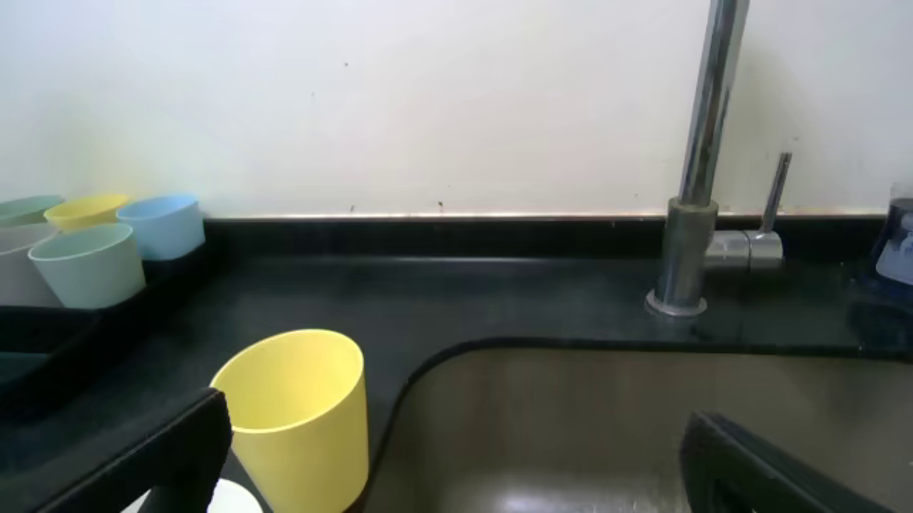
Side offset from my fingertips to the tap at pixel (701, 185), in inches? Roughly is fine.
7 inches right

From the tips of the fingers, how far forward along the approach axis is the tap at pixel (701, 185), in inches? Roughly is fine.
about 11 inches

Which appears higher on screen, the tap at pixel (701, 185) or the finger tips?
the tap at pixel (701, 185)

